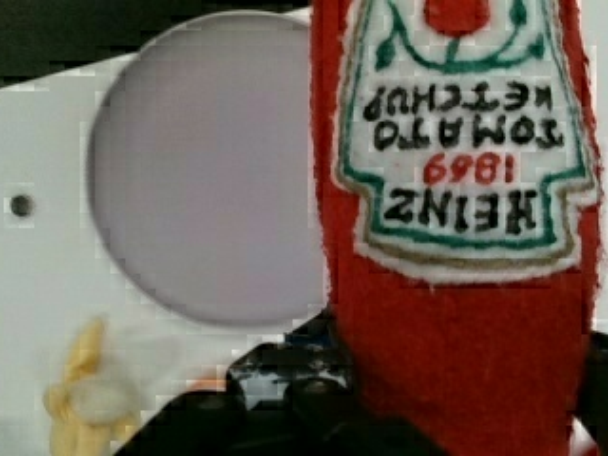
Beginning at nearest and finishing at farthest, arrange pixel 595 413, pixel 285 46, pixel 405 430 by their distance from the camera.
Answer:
pixel 405 430 < pixel 595 413 < pixel 285 46

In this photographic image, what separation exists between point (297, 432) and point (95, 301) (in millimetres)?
393

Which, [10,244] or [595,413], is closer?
[595,413]

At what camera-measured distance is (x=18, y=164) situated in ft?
1.511

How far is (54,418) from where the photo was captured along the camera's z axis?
46.2 cm

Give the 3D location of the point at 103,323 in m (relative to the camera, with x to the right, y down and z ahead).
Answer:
(-0.155, 0.074, 0.462)

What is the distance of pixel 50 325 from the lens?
1.522 feet

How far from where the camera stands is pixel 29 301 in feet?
1.524

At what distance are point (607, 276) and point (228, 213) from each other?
0.995ft

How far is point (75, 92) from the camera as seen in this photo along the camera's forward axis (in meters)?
0.455

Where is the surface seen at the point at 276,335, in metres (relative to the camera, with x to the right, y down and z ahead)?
(-0.021, 0.083, 0.453)

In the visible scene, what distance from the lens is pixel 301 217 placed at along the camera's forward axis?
1.503 ft

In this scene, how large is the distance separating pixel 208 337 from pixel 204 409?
36.8 cm

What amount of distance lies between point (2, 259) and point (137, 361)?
0.131 metres

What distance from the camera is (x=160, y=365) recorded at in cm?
46.1

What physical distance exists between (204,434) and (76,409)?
0.402m

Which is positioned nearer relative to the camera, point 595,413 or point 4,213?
point 595,413

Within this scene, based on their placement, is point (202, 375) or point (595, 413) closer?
point (595, 413)

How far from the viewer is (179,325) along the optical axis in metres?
0.460

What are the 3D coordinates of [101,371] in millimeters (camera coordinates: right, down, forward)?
(-156, 111, 461)

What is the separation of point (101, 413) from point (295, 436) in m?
0.392

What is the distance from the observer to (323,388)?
10.9 centimetres

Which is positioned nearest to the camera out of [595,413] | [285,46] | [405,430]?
[405,430]
